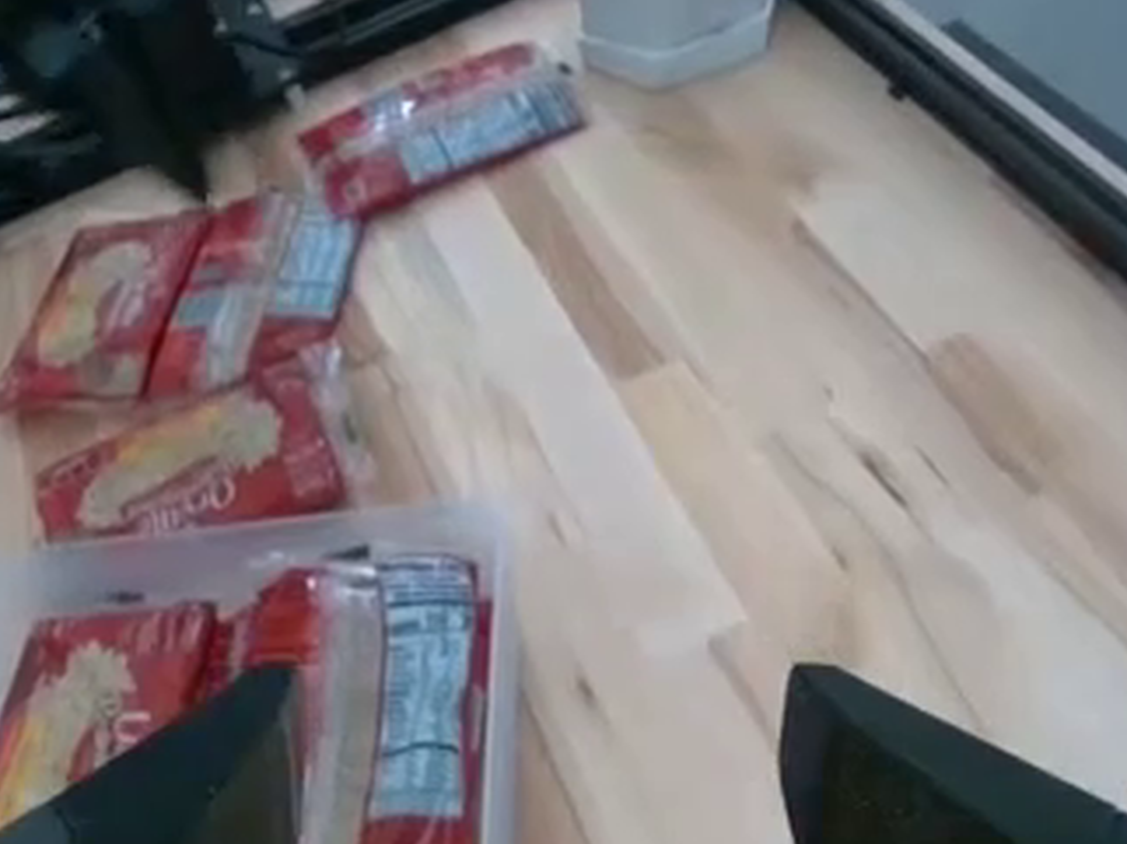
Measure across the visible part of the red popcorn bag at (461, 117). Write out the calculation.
Actual size ≈ 17.2 cm
Edge pixels: (317, 179), (565, 74)
Apparent size = sqrt((565 - 317)^2 + (179 - 74)^2) = 269 px
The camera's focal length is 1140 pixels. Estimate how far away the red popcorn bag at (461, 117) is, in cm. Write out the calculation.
Distance = focal length * actual size / apparent size = 1140 * 17.2 / 269 = 72.9 cm
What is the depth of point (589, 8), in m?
0.693
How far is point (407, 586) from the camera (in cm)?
43.9
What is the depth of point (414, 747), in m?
0.411
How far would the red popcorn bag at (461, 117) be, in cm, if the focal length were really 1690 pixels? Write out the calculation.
Distance = focal length * actual size / apparent size = 1690 * 17.2 / 269 = 108.1 cm
